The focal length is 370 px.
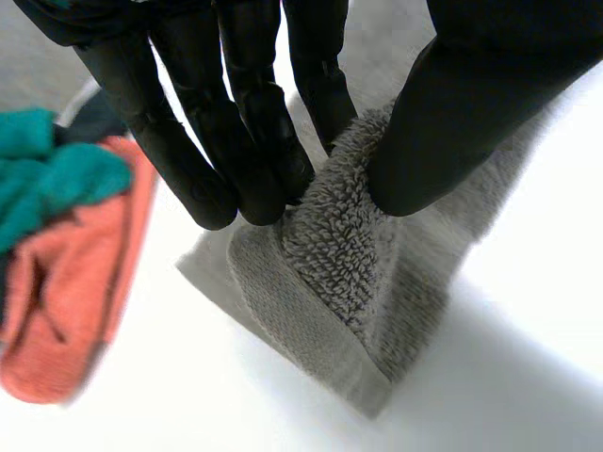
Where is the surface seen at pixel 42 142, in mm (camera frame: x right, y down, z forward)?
(-274, -92, 387)

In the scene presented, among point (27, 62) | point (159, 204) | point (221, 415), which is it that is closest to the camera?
point (221, 415)

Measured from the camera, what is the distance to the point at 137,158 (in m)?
0.386

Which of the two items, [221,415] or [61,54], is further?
[61,54]

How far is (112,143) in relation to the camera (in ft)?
1.361

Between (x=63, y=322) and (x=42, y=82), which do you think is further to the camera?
(x=42, y=82)

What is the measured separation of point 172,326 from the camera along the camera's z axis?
11.25 inches

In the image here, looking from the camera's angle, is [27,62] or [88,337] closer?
[88,337]

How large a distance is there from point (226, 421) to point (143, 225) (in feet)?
0.650

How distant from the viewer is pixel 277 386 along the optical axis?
0.239 metres

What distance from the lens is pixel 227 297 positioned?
0.915 ft

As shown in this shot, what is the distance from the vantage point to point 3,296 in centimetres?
31.8

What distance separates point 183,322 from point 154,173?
0.168 m

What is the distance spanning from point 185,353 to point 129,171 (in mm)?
205

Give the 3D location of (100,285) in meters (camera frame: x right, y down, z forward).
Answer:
(-0.169, 0.048, 0.308)

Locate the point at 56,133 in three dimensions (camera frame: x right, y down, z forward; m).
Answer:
(-0.276, -0.108, 0.411)

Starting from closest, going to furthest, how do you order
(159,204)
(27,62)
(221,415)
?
(221,415), (159,204), (27,62)

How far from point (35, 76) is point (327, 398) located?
70.3 cm

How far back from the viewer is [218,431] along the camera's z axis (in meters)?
0.239

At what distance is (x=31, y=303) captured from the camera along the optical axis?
0.317 meters

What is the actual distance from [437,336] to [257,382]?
11.9cm

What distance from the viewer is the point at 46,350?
283 millimetres

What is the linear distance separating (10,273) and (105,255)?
8.9 cm
